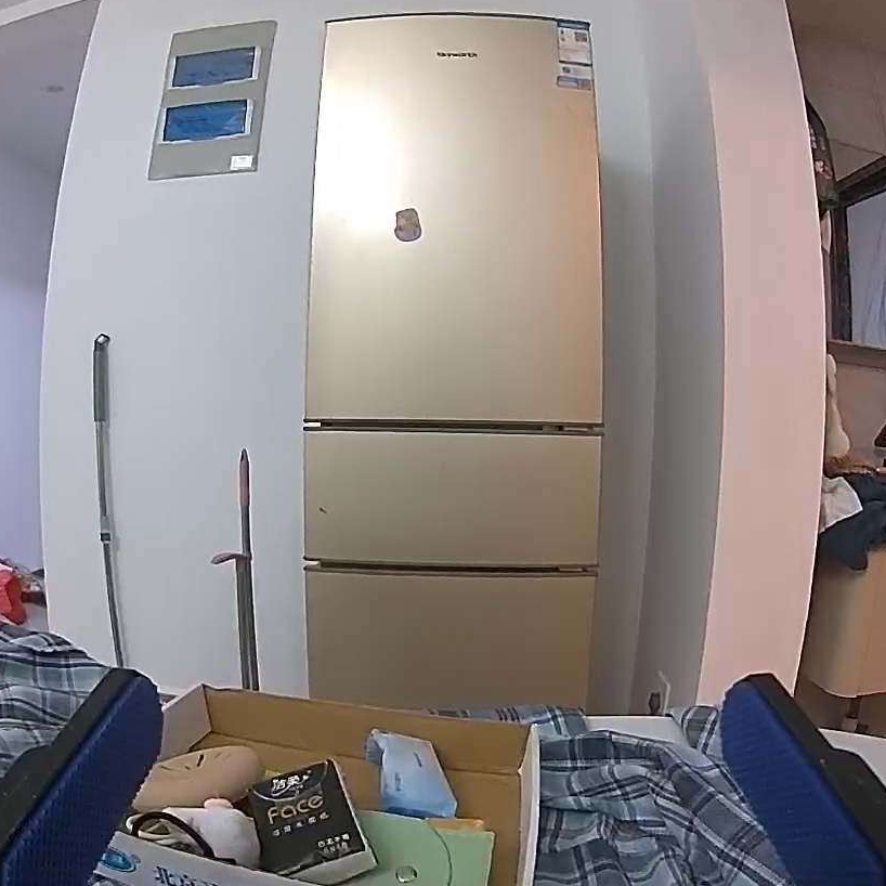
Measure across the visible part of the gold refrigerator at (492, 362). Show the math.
Physical span ≈ 51.0 cm
Opposite edges: (307, 358), (601, 365)
Span in pixels = √((601 − 307)² + (365 − 358)²) = 294 px
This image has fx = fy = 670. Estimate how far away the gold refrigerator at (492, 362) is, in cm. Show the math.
Depth = focal length × physical span / span in pixels = 670 × 51.0 / 294 = 116.2 cm
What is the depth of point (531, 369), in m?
1.122
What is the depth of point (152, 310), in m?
1.644
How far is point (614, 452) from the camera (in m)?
1.648
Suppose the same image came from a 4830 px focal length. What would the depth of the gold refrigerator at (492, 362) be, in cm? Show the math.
Depth = focal length × physical span / span in pixels = 4830 × 51.0 / 294 = 837.9 cm
